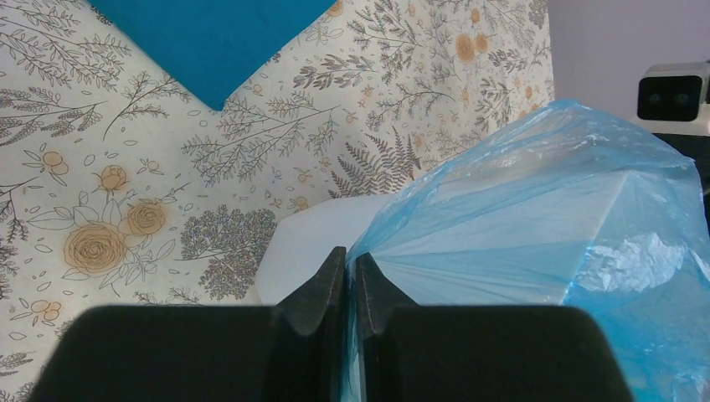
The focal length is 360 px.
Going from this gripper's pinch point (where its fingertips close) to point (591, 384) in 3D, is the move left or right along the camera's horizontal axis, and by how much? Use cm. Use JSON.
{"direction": "right", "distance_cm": 2.2}

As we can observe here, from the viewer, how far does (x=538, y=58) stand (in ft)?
2.03

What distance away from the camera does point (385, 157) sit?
0.44 m

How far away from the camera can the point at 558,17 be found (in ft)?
2.14

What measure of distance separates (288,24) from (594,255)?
1.063 feet

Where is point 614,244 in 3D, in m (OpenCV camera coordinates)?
(0.094, 0.015, 0.129)

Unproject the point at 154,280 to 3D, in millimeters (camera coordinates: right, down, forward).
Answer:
(-170, 63, 299)

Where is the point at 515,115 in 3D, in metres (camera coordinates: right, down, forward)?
(0.260, -0.146, 0.588)

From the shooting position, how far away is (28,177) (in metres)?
0.25

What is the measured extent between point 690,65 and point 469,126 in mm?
255

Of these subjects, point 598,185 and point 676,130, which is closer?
point 598,185

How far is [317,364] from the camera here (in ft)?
0.16

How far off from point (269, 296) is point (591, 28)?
71.6 centimetres

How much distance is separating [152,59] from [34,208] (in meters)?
0.14

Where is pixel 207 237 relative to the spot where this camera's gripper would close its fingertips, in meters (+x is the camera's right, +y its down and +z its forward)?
(-0.132, 0.010, 0.173)

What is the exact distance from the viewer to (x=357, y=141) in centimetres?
41.0

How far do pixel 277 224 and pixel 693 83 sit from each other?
37.0cm

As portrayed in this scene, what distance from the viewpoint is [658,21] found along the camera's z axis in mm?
572

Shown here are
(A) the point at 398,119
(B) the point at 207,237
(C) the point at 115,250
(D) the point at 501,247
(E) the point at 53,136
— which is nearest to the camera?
(D) the point at 501,247

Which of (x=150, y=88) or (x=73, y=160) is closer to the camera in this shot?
(x=73, y=160)

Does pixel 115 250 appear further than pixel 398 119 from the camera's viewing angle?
No

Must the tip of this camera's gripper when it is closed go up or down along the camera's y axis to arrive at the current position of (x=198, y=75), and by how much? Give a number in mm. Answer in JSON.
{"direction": "up", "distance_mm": 127}

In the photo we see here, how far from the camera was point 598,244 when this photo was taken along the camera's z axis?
0.13 metres

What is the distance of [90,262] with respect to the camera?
10.76 inches

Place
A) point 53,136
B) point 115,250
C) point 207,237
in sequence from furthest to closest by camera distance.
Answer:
point 207,237 > point 115,250 > point 53,136

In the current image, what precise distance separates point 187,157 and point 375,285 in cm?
26.6

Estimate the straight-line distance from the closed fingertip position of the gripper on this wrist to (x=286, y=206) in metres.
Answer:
0.23
